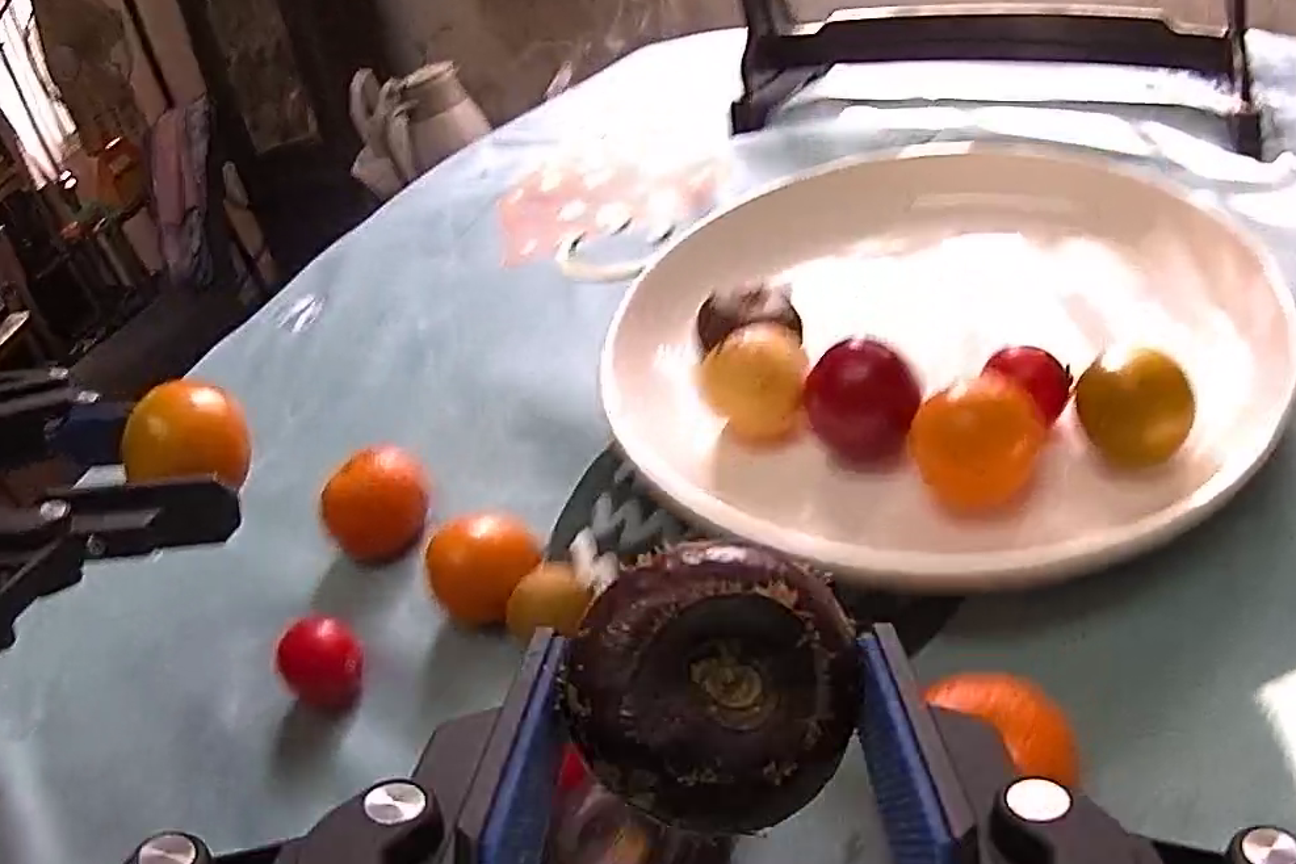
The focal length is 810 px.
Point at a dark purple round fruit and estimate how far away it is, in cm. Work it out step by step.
Location: (712, 669)
Endpoints: (585, 620), (843, 749)
Span in the image = √((843 - 585)² + (749 - 620)²) = 288 px
Actual span ≈ 4.1 cm
Depth = focal length × actual span / span in the image = 810 × 4.1 / 288 = 11.5 cm
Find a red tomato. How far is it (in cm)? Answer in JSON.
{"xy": [318, 651], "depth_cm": 23.4}
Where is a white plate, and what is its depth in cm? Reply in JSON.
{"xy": [952, 254], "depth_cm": 34.7}
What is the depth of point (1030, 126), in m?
0.437
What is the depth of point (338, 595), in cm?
28.2
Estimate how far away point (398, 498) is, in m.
0.285
